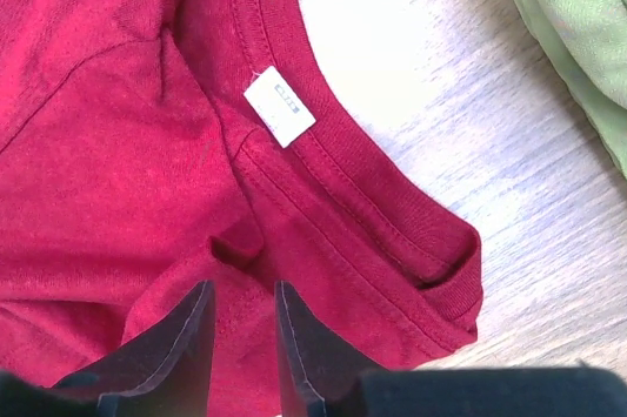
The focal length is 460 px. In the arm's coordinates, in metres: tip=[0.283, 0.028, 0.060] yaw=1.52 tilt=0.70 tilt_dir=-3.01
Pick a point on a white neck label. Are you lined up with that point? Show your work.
White neck label: pixel (271, 95)
Spot straight below the gripper: (255, 273)
Error right in the image ≈ 0.005 m
Error up in the image ≈ 0.065 m
Image right, in the arm's axes = (cos(yaw), sin(yaw)) = (cos(1.52), sin(1.52)) = (0.051, 0.999)
Image up, in the arm's axes = (-sin(yaw), cos(yaw)) = (-0.999, 0.051)
Move = error right × image right + error up × image up = 0.005 × (0.051, 0.999) + 0.065 × (-0.999, 0.051) = (-0.065, 0.008) m
Target = tip + move = (0.283, 0.028) + (-0.065, 0.008) = (0.218, 0.036) m
Length of the move = √((-0.065)² + 0.008²) = 0.065 m
Lined up (within 0.02 m)? 0.065 ≥ 0.02, so no
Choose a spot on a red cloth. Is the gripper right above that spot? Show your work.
Red cloth: pixel (82, 166)
Spot straight below the gripper: (255, 273)
Error right in the image ≈ -0.070 m
Error up in the image ≈ 0.039 m
Image right, in the arm's axes = (cos(yaw), sin(yaw)) = (cos(1.52), sin(1.52)) = (0.051, 0.999)
Image up, in the arm's axes = (-sin(yaw), cos(yaw)) = (-0.999, 0.051)
Move = error right × image right + error up × image up = -0.070 × (0.051, 0.999) + 0.039 × (-0.999, 0.051) = (-0.043, -0.068) m
Target = tip + move = (0.283, 0.028) + (-0.043, -0.068) = (0.240, -0.040) m
Length of the move = √((-0.043)² + (-0.068)²) = 0.080 m
Lined up (within 0.02 m)? 0.080 ≥ 0.02, so no
